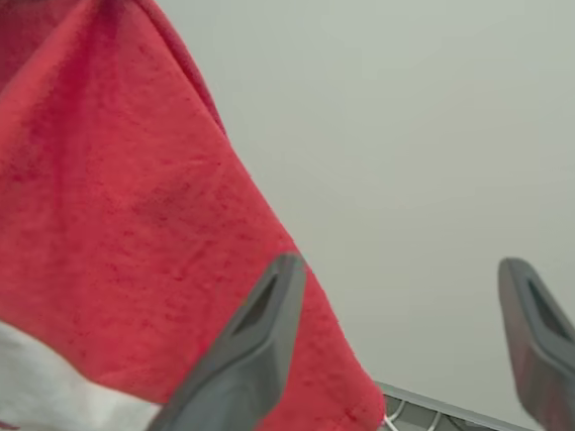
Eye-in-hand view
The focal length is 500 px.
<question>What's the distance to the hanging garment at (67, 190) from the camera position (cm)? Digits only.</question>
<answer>16.7</answer>
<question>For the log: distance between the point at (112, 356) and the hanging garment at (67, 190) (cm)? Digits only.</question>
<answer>5.3</answer>
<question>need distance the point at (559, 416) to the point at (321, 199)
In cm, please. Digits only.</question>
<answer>67.0</answer>
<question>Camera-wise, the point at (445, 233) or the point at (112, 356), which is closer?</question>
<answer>point at (112, 356)</answer>
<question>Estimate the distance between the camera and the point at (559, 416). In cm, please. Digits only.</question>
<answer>6.5</answer>
